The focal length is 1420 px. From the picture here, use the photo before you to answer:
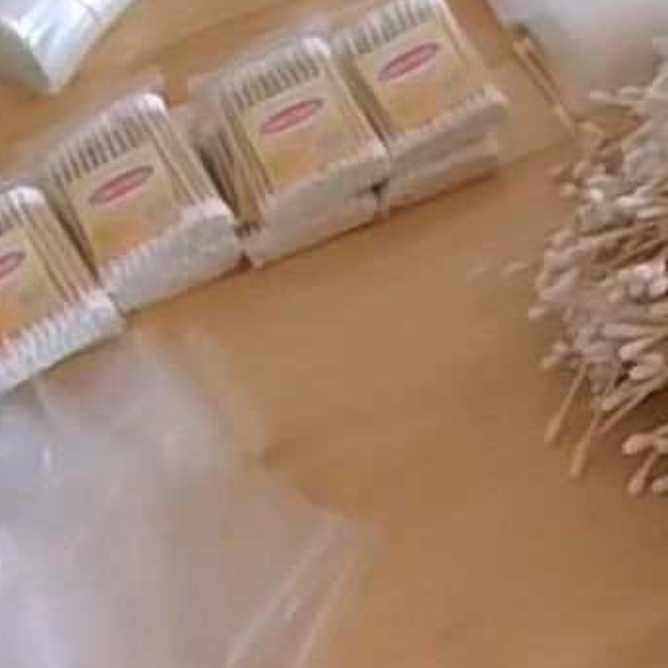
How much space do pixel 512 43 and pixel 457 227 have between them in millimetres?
96

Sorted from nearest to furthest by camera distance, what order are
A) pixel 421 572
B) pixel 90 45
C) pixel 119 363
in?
pixel 421 572 → pixel 119 363 → pixel 90 45

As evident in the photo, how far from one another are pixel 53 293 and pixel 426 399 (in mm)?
149

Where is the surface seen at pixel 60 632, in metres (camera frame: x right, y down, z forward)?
(-0.093, 0.103, 0.507)

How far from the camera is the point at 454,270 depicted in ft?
1.87

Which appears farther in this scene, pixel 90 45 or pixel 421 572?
pixel 90 45

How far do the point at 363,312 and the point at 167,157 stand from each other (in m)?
0.10

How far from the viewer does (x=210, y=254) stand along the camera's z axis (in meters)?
0.58

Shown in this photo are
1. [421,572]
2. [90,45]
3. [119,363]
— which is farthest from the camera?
[90,45]

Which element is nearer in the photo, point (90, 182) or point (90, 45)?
point (90, 182)

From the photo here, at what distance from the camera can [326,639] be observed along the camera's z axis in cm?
51.2

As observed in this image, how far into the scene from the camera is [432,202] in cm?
59.5

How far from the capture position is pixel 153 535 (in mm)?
525

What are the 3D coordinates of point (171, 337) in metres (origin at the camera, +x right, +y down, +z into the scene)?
(-0.064, 0.001, 0.577)

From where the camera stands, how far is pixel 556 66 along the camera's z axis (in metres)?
0.61

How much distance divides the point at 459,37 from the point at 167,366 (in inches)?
7.19

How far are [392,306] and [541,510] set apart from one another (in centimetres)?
10.3

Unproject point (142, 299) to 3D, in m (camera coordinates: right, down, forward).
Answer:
(-0.076, -0.014, 0.582)

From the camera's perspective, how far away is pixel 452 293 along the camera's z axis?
0.56m

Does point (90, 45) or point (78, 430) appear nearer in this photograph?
point (78, 430)

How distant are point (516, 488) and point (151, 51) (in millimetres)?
287

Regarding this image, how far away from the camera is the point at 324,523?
0.53 meters

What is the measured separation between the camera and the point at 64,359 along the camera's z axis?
571mm
